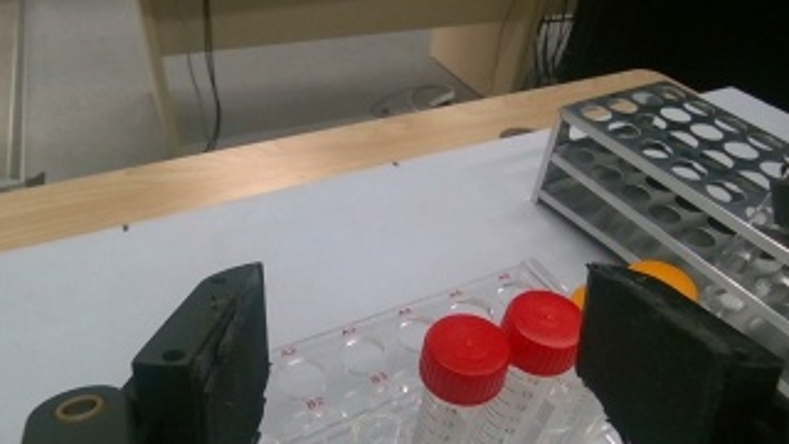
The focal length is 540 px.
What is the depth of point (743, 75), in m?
1.080
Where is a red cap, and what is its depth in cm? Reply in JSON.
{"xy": [467, 353], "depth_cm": 12.5}
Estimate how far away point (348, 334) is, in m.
0.202
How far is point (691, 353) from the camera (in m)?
0.075
